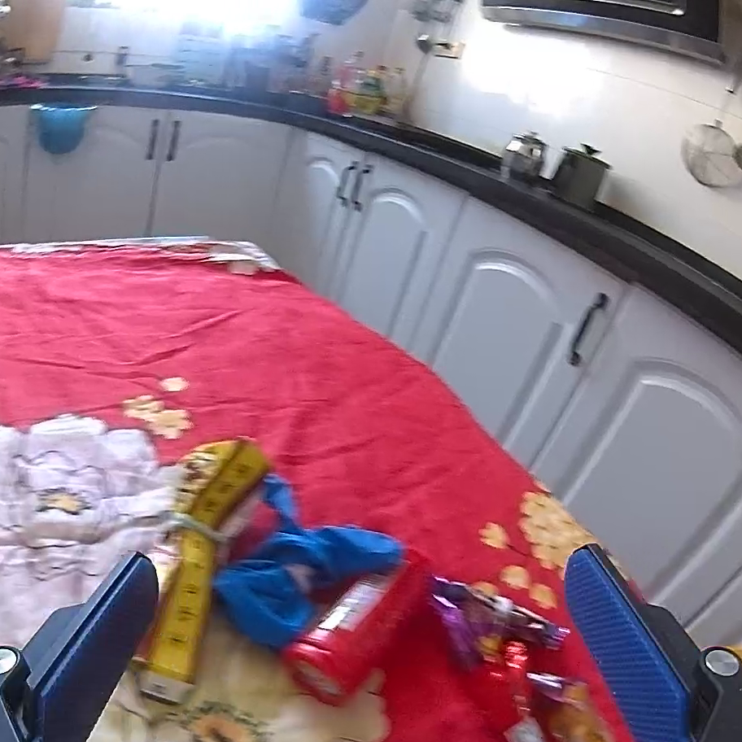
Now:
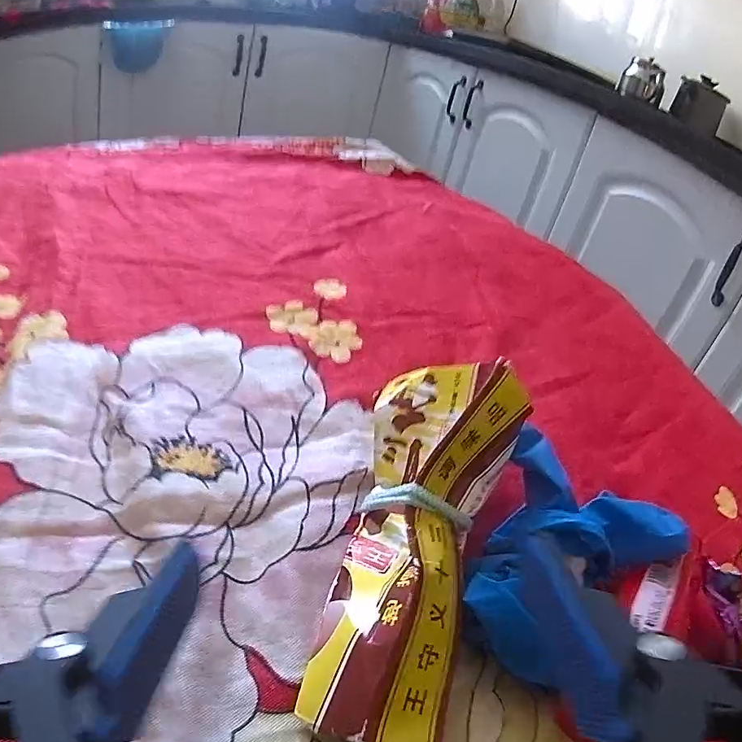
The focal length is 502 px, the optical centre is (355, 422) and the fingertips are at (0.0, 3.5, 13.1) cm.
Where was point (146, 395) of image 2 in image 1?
[40, 460]
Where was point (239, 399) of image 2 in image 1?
[99, 464]
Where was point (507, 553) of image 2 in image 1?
[251, 559]
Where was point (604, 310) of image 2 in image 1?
[407, 387]
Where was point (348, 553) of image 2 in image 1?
[154, 558]
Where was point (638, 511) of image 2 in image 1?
[355, 535]
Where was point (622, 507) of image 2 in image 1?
[343, 533]
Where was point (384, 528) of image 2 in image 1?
[169, 541]
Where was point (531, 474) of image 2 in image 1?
[278, 512]
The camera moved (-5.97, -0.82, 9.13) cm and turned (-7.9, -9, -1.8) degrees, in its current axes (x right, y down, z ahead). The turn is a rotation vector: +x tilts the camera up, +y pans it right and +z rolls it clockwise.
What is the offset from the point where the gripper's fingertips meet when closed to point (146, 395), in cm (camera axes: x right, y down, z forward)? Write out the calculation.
In image 1: (40, 460)
Lens distortion: too large to triangulate
Depth by eye ≈ 17.4 cm
Right of the camera ≈ -7.7 cm
Down from the camera ≈ -1.0 cm
Offset = (right, down, depth) - fingertips = (-7.7, -1.0, 17.4) - (0.0, 3.5, 13.1) = (-7.7, -4.5, 4.3) cm
Would closing now pinch that exact spot? no
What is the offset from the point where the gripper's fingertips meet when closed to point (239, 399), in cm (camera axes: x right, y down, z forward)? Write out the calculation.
In image 1: (99, 464)
Lens distortion: too large to triangulate
Depth by eye ≈ 18.6 cm
Right of the camera = (x - centre x) × depth / focal length = (239 - 355) × 18.6 / 502 = -4.3 cm
Down from the camera = (y - centre y) × depth / focal length = (399 - 422) × 18.6 / 502 = -0.9 cm
Offset = (right, down, depth) - fingertips = (-4.3, -0.9, 18.6) - (0.0, 3.5, 13.1) = (-4.3, -4.4, 5.5) cm
Would closing now pinch that exact spot? no
